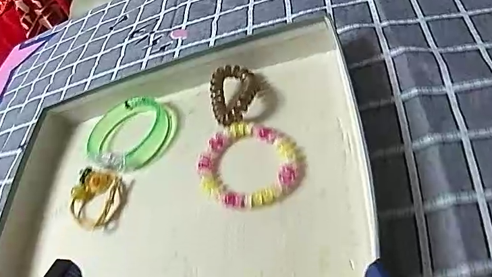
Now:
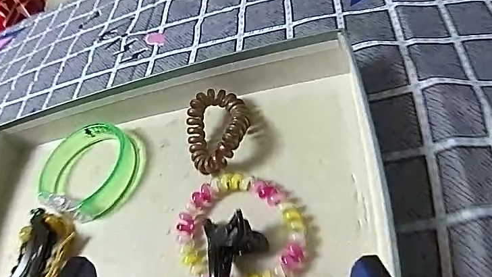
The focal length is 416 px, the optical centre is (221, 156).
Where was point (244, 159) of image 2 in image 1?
[255, 115]
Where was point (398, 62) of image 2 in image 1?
[374, 39]
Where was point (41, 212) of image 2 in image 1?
[89, 171]
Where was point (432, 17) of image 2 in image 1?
[403, 4]
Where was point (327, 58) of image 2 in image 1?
[317, 38]
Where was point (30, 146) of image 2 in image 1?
[74, 123]
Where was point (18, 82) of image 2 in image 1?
[56, 76]
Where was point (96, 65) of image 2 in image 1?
[128, 58]
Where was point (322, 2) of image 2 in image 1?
out of view
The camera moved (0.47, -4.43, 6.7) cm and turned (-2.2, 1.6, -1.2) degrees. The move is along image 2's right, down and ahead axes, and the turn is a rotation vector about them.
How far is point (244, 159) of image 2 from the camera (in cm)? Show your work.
Same point in image 1: (255, 115)
Lens distortion: small
With the camera's turn undone = (255, 115) rotated by (2.2, -1.6, 1.2) degrees = (244, 100)
Parallax in y = 100 − 159 = -59 px
Pixels from centre = 100 − 156 = -56 px
Depth = (focal length × move down − pixels from centre × move ahead) / parallax = (416 × (-4.43) − (-56) × 6.7) / (-59) = (-1842.88 − (-375.2)) / (-59) = -1467.68 / (-59) = 24.9 cm
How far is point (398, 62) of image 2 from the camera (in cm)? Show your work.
Same point in image 1: (374, 39)
Lens distortion: too large to triangulate
Depth by eye ≈ 23.9 cm
